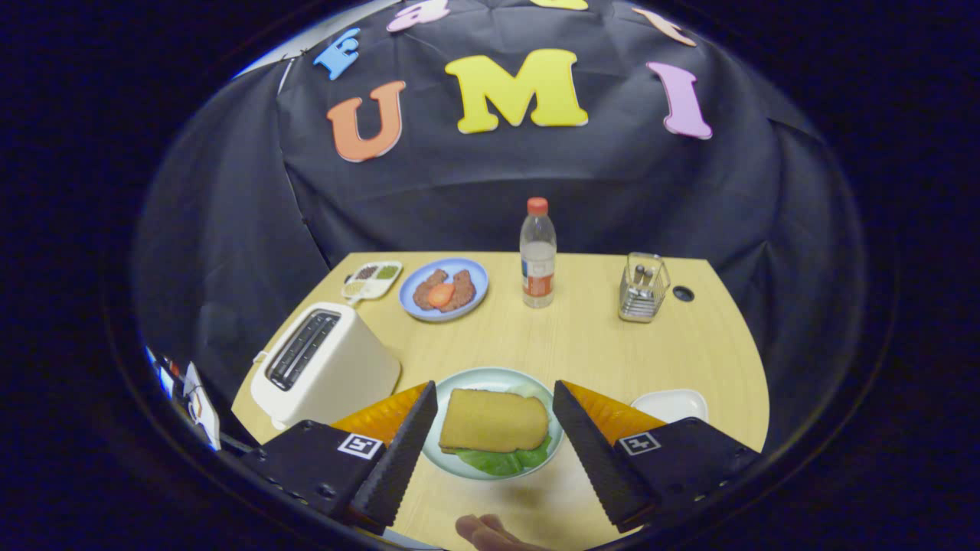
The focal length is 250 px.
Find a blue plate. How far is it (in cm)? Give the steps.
Position in the image: (450, 265)
Edges: (402, 304), (487, 276)
Size in the image = √((487 − 402)² + (304 − 276)²) = 89 px
Physical size ≈ 20.4 cm
Depth = focal length × physical size / size in the image = 250 × 20.4 / 89 = 57.3 cm
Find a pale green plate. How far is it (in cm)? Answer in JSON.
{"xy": [498, 379], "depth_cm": 33.5}
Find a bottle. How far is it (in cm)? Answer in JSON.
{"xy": [539, 242], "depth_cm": 38.7}
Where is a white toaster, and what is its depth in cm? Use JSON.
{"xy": [328, 372], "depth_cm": 22.1}
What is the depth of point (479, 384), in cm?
33.6
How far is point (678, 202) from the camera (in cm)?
57.2
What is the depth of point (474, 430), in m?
0.24
